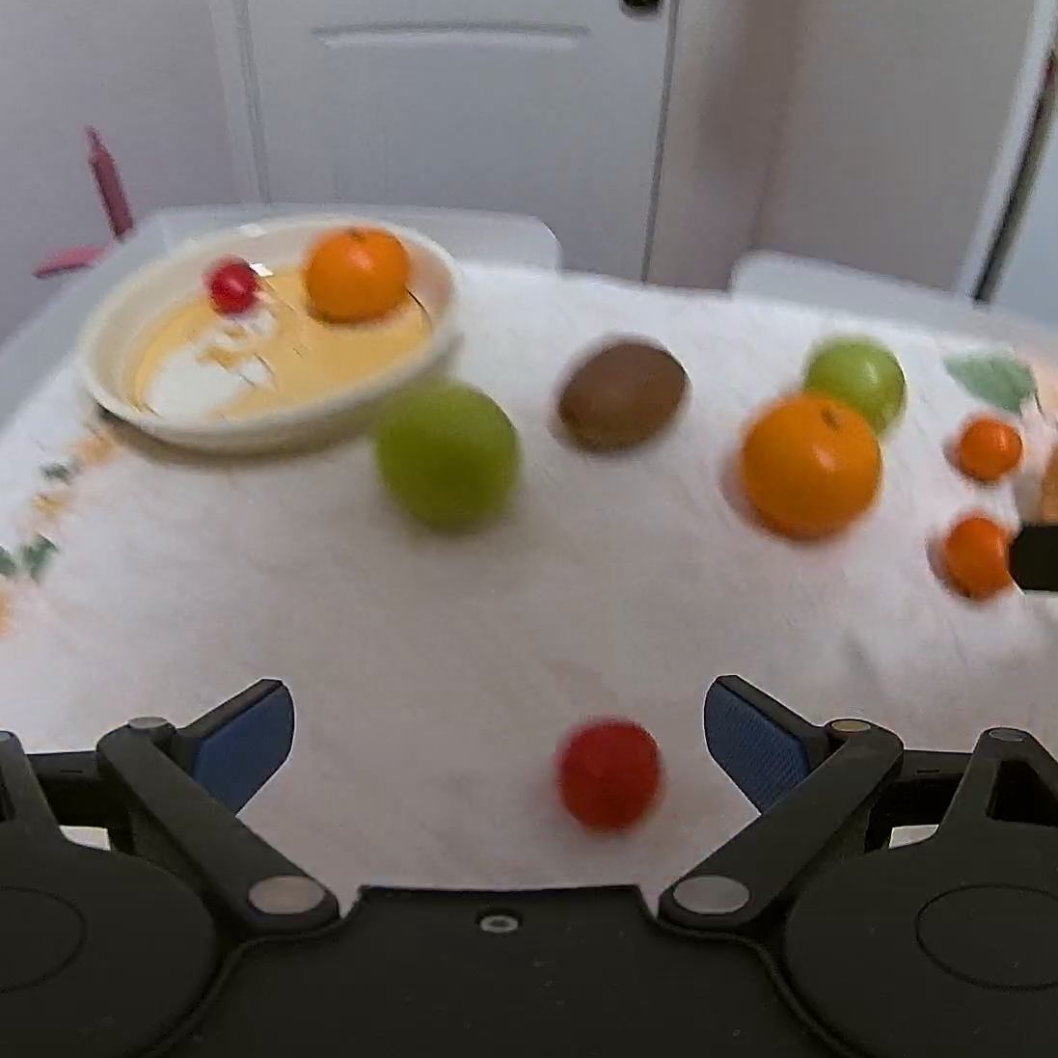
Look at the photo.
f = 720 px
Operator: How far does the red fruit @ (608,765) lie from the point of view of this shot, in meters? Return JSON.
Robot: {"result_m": 0.19}
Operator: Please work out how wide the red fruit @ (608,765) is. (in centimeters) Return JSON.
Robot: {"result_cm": 3}
